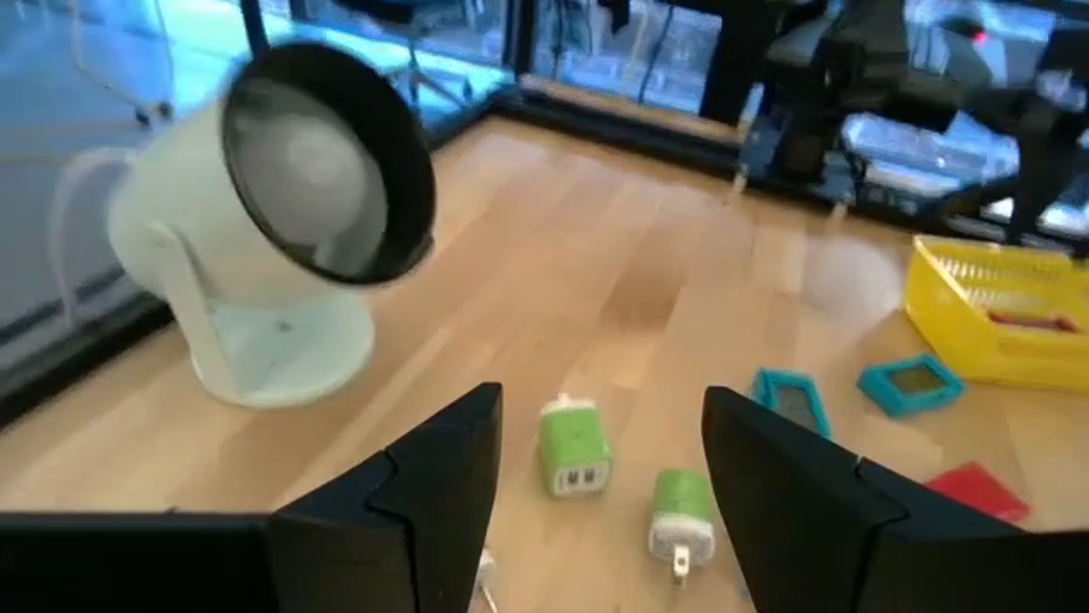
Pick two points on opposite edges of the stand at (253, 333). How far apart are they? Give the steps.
True size: about 10.4 cm
Edges: (168, 304), (358, 370)
Size in the image = sqrt((358 - 168)^2 + (370 - 304)^2) = 201 px
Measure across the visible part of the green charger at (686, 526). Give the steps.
True size: about 2.7 cm
Edges: (652, 526), (712, 526)
Size in the image = 712 - 652 = 60 px
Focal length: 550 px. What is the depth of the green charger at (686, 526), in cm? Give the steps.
Depth = focal length * true size / size in the image = 550 * 2.7 / 60 = 24.8 cm
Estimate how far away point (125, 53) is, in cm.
307.8
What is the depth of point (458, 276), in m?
0.425
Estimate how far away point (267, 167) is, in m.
0.233
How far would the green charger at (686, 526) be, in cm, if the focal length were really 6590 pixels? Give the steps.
Depth = focal length * true size / size in the image = 6590 * 2.7 / 60 = 296.6 cm
